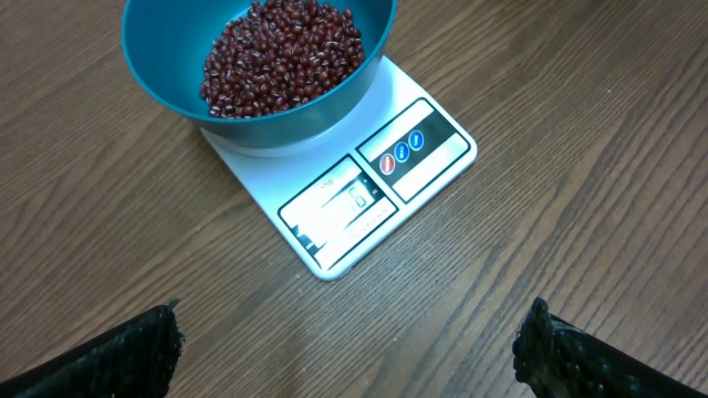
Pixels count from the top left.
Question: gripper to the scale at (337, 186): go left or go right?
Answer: left

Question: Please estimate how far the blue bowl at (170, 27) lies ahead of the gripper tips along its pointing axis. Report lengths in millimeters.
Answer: 205mm

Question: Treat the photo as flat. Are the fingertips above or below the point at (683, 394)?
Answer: above

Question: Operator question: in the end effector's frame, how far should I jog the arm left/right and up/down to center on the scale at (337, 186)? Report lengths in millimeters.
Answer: 12mm to the left, 32mm down

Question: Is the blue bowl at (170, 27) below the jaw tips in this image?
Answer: no

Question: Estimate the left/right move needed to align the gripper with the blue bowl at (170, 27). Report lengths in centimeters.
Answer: 12.9cm to the left

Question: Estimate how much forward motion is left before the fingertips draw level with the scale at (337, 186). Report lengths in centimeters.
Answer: 16.5cm

